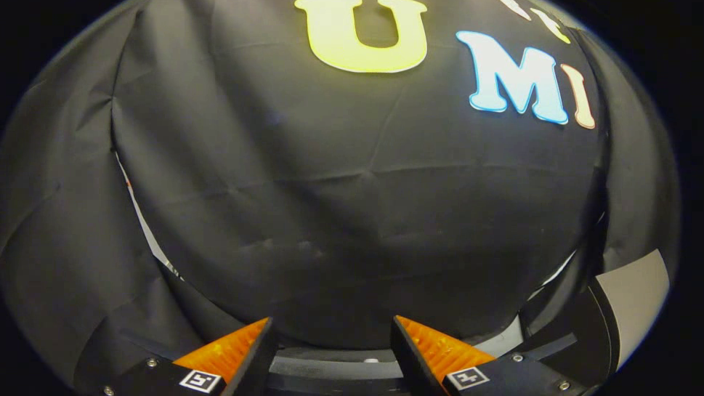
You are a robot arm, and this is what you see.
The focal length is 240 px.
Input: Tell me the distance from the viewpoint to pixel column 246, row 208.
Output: 52.5 cm
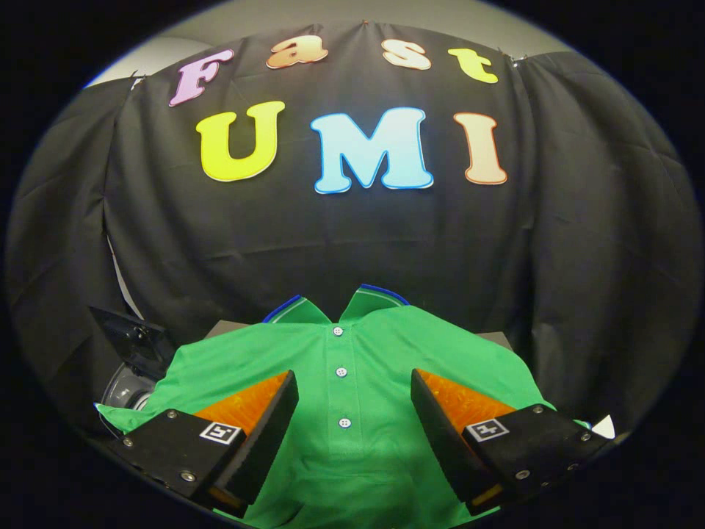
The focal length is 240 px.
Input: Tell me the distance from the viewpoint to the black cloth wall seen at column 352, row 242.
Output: 73.6 cm
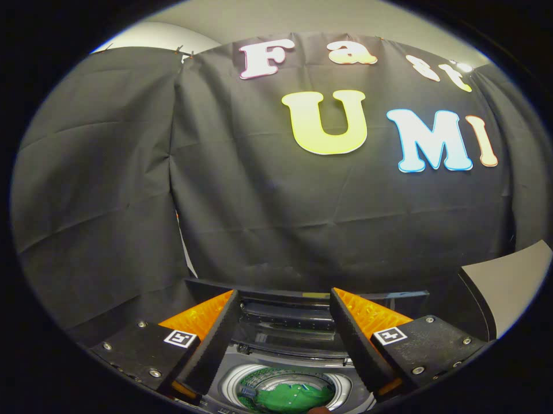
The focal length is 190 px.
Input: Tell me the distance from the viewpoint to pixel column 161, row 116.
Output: 59.2 cm
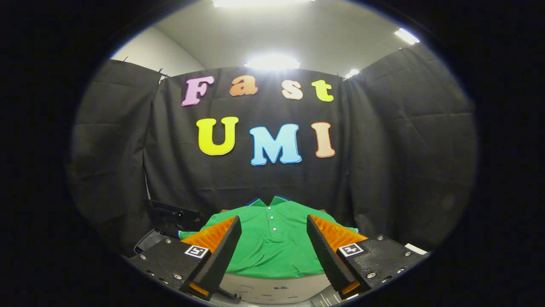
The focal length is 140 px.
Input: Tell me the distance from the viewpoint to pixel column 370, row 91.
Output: 70.7 cm
